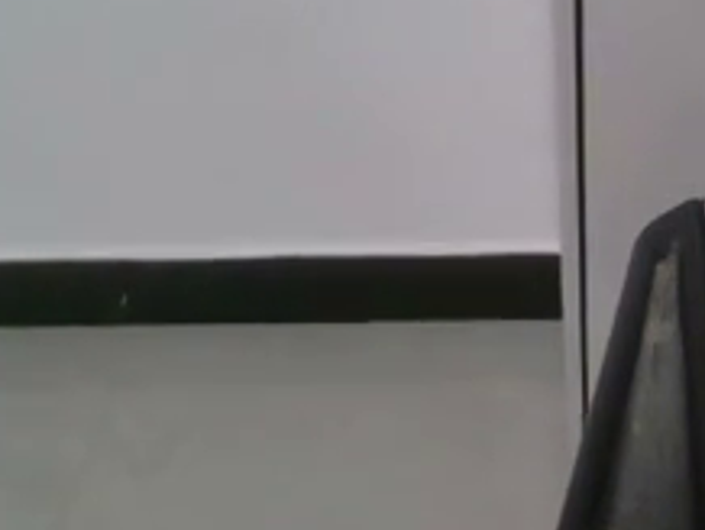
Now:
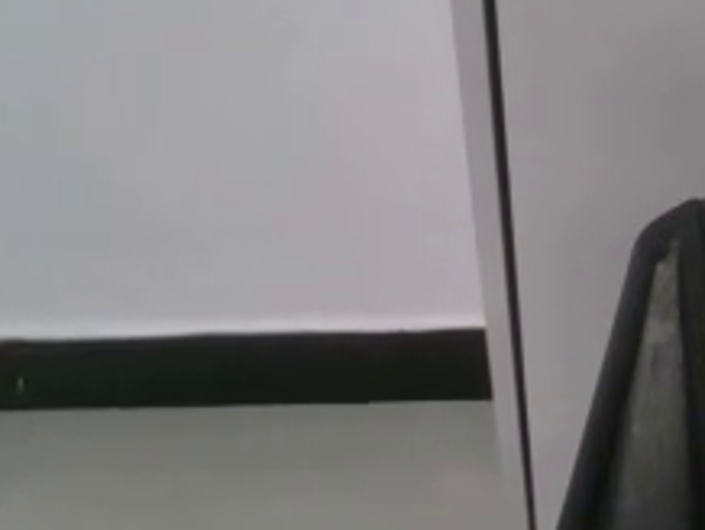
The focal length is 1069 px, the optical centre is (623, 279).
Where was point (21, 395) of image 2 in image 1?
[130, 309]
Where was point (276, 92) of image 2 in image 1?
[368, 41]
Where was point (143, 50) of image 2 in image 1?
[260, 4]
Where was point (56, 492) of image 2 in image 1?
[165, 389]
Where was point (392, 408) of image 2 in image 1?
[450, 322]
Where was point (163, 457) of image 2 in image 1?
[255, 361]
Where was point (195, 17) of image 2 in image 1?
out of view
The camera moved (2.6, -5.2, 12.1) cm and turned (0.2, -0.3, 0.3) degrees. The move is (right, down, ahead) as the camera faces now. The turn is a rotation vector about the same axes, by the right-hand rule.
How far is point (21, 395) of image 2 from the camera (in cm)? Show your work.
Match in image 1: (130, 309)
Lens distortion: small
With the camera's turn undone = (130, 309) rotated by (-0.2, 0.3, -0.3) degrees = (137, 315)
Parallax in x = 137 - 21 = 116 px
Pixels from centre = 137 - 623 = -486 px
Depth = (focal length · move right - pixels from centre · move ahead) / parallax = (1069 · 2.6 - (-486) · 12.1) / 116 = (2779.4 - (-5880.6)) / 116 = 8660 / 116 = 74.7 cm
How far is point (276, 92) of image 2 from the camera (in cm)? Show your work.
Match in image 1: (368, 41)
Lens distortion: small
With the camera's turn undone = (368, 41) rotated by (-0.2, 0.3, -0.3) degrees = (373, 47)
Parallax in x = 373 - 276 = 97 px
Pixels from centre = 373 - 623 = -250 px
Depth = (focal length · move right - pixels from centre · move ahead) / parallax = (1069 · 2.6 - (-250) · 12.1) / 97 = (2779.4 - (-3025)) / 97 = 5804.4 / 97 = 59.8 cm
